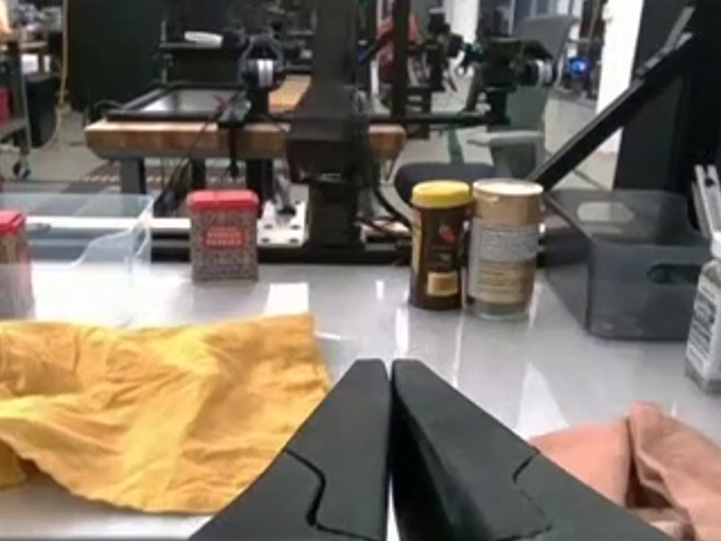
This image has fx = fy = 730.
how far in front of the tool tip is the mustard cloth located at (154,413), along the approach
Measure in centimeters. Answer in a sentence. Moving straight along its axis, the tool tip reaches the level of the mustard cloth located at (154,413) after 30.1cm.
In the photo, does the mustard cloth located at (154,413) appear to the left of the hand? yes
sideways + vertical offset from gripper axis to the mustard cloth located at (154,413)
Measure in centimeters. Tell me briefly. Shift 11.9cm to the left and 18.4cm down.
